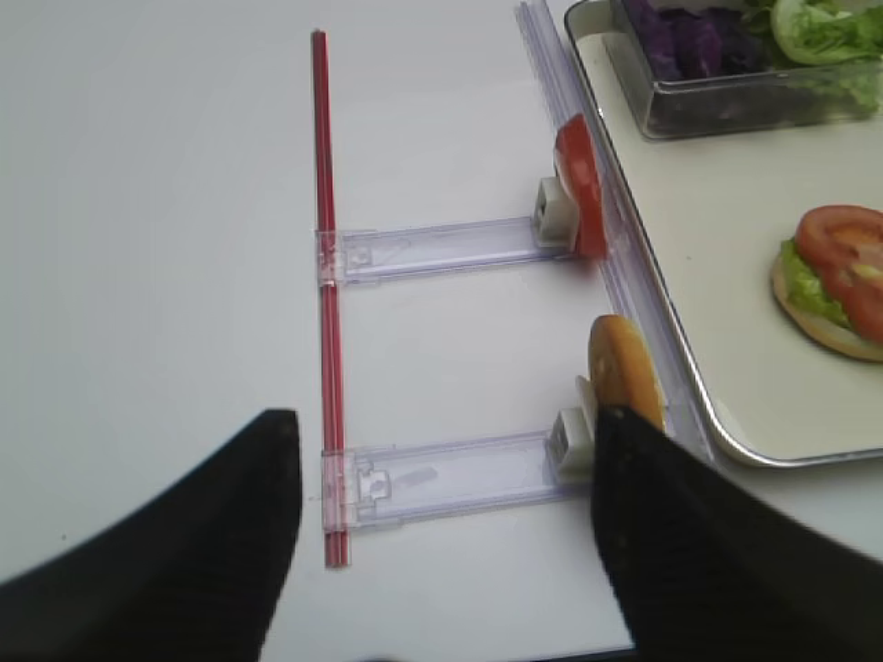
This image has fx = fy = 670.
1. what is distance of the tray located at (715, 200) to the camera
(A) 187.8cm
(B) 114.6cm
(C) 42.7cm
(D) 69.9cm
C
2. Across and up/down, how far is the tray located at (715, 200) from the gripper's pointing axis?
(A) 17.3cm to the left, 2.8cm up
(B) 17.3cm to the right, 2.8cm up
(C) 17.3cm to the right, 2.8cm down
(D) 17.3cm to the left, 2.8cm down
C
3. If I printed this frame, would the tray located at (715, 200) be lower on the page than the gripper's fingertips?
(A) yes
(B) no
B
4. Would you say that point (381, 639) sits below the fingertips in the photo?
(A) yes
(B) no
A
